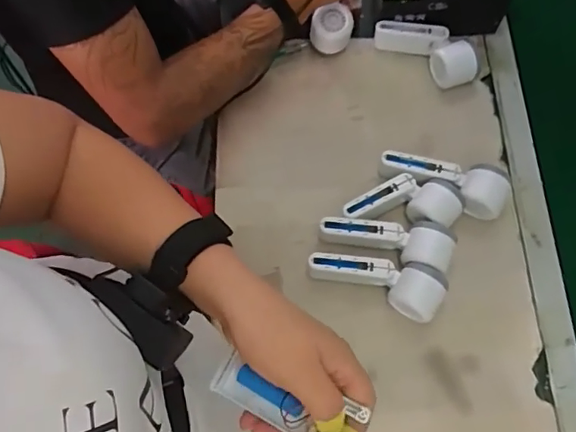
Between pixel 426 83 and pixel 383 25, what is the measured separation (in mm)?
104

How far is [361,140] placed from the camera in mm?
713

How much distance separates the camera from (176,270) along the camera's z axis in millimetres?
330

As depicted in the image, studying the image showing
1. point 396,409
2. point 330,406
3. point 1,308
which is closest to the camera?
point 1,308

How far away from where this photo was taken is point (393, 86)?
0.727m

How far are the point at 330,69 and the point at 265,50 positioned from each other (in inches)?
5.60

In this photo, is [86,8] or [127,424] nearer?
[127,424]

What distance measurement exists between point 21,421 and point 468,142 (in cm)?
63.4

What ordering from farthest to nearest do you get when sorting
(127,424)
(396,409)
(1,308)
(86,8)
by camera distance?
(86,8), (396,409), (127,424), (1,308)

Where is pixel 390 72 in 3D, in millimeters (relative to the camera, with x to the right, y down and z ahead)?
(149, -208, 736)

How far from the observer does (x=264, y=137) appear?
2.369ft

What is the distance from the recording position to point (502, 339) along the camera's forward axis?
0.616 m

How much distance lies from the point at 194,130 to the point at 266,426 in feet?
1.925

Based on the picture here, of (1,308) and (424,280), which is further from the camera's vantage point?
(424,280)

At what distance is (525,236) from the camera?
655 millimetres

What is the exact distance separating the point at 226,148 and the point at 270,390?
43.6 centimetres

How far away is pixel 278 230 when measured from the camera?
66.9 centimetres

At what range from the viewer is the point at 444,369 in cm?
61.0

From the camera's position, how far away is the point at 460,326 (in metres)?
0.624

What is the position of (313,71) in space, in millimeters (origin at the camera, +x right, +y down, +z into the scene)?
(37, -212, 746)

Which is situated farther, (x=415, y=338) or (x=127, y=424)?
(x=415, y=338)

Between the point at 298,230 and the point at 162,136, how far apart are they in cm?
21.2

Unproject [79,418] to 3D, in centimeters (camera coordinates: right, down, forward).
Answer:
(-9.4, 9.2, 23.1)
